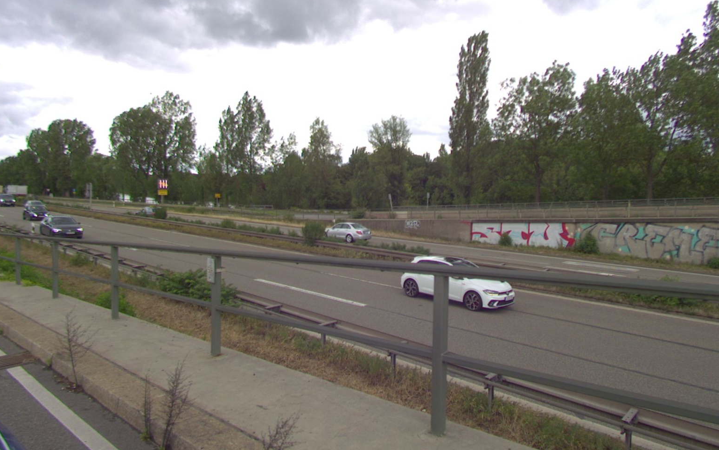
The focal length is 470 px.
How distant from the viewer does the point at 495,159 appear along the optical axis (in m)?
41.8

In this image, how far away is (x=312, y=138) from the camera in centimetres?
7178

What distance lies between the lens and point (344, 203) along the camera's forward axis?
7224 centimetres

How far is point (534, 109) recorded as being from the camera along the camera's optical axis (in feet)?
128

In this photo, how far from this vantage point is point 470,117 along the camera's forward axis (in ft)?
166

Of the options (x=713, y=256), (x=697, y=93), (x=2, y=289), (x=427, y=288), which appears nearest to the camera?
(x=2, y=289)

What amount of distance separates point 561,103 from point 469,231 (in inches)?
550

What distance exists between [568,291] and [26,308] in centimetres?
1695

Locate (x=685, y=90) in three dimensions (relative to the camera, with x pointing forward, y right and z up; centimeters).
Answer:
(3168, 2275, 909)

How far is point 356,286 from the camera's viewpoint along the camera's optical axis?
747 inches

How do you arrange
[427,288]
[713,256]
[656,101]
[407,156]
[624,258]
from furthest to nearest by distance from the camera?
[407,156]
[656,101]
[624,258]
[713,256]
[427,288]

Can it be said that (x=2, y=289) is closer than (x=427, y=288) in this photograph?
Yes

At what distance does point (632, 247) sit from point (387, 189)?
33.5 meters

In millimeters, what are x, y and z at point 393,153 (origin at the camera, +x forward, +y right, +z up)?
(60114, 4359, 8997)

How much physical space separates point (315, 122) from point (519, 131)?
41.4 meters

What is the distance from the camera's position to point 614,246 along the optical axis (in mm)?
30311

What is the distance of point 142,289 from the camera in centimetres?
1613

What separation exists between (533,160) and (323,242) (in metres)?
23.5

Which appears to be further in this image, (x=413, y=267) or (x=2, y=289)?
(x=413, y=267)

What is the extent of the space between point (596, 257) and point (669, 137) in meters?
9.50

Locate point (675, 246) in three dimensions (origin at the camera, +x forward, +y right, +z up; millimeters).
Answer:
(28023, 19241, -1305)

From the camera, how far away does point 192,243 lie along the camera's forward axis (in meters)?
33.4

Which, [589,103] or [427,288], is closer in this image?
[427,288]
